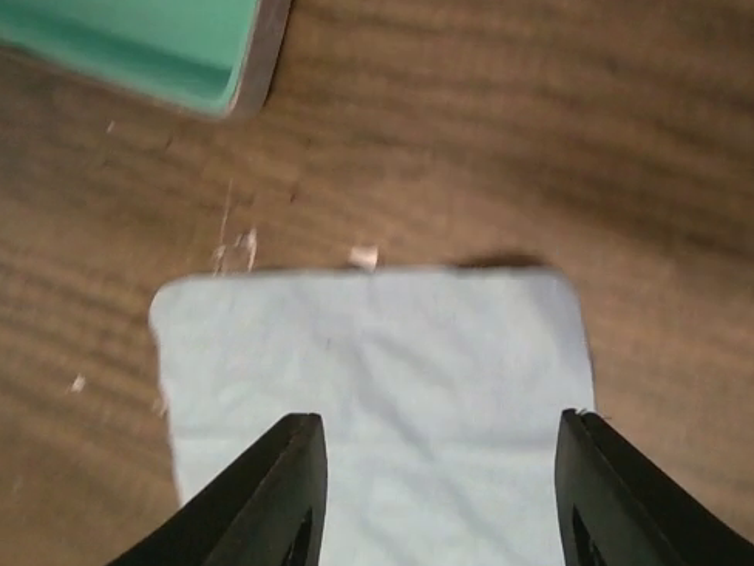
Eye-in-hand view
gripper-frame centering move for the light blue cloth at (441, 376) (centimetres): right: 0.1, then down: 3.5
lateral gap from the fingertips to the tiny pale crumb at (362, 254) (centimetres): left: 2.1
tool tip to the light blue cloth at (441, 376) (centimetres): 7.1
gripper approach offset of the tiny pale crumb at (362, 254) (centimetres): 7.8
